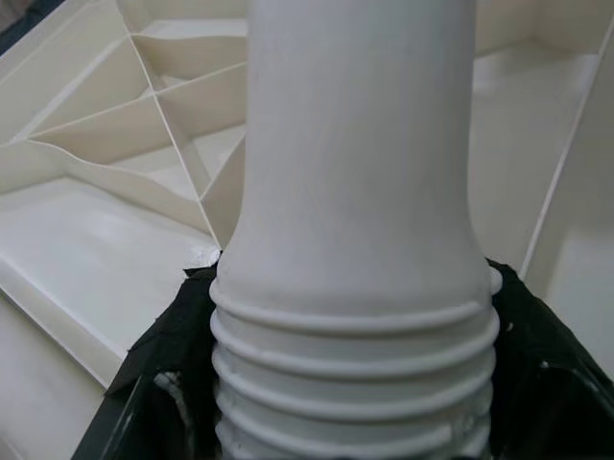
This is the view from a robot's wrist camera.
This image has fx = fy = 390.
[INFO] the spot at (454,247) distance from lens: 6 centimeters
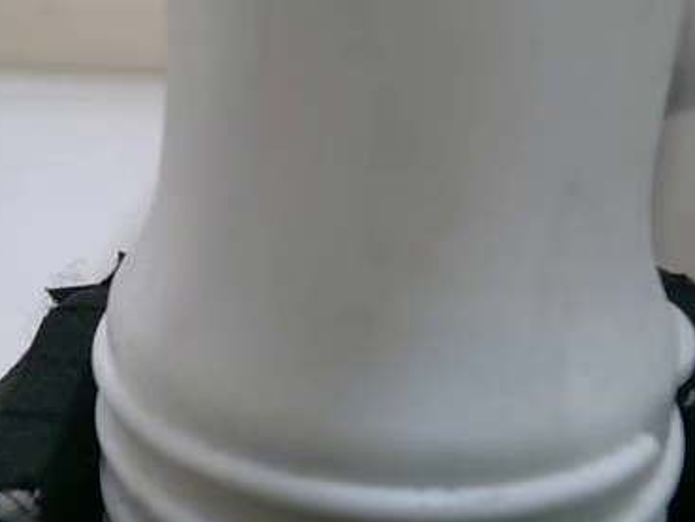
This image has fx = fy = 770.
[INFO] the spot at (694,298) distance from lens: 8 centimeters
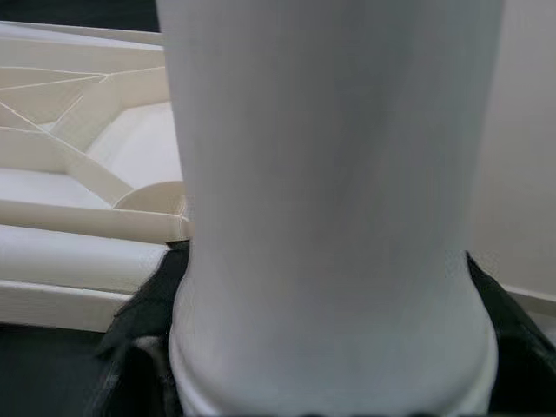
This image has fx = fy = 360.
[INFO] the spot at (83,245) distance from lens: 16 centimeters
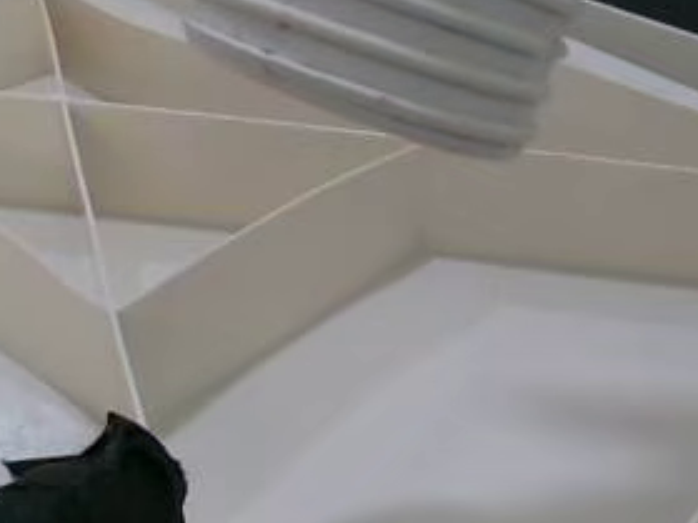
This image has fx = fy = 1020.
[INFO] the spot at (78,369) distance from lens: 20 centimeters
